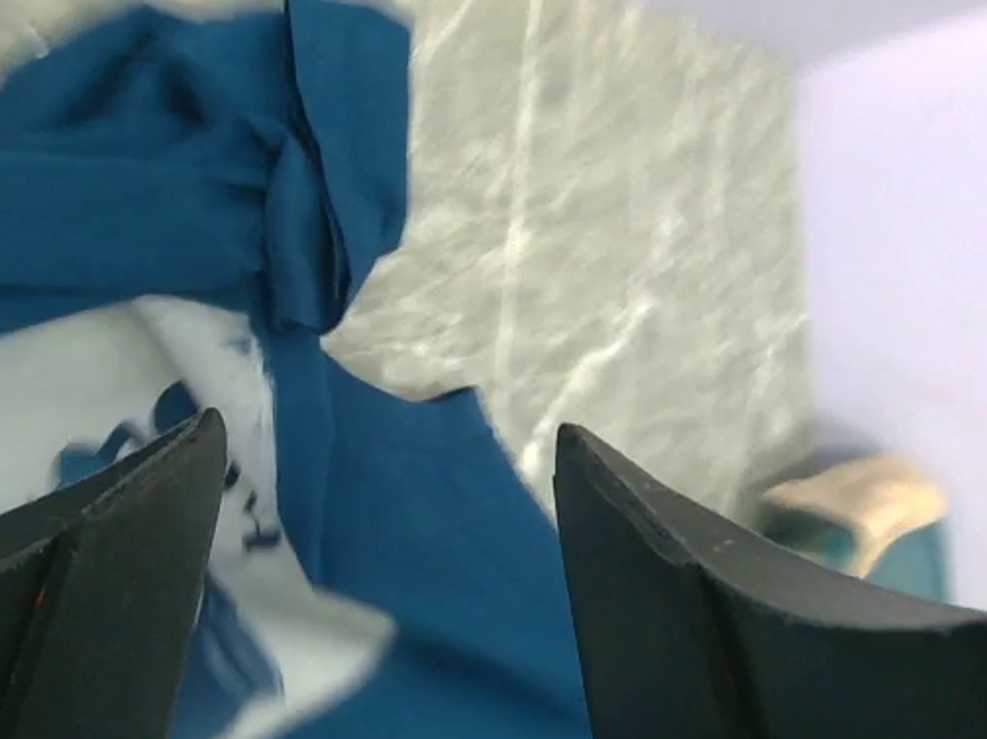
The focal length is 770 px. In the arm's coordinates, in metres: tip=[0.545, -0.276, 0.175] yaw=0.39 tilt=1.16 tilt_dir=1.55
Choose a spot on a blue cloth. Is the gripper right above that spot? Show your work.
Blue cloth: pixel (214, 163)
Going straight down, the gripper lands at: (98, 435)
Offset right in the image ≈ 0.026 m
Offset up in the image ≈ 0.097 m
Image right, in the arm's axes = (cos(yaw), sin(yaw)) = (cos(0.39), sin(0.39)) = (0.925, 0.380)
Image up, in the arm's axes = (-sin(yaw), cos(yaw)) = (-0.380, 0.925)
Move = offset right × image right + offset up × image up = 0.026 × (0.925, 0.380) + 0.097 × (-0.380, 0.925) = (-0.013, 0.100) m
Target = tip + move = (0.545, -0.276) + (-0.013, 0.100) = (0.532, -0.176) m
Distance to move = √((-0.013)² + 0.100²) = 0.101 m
Lined up (within 0.02 m)? 0.101 ≥ 0.02, so no
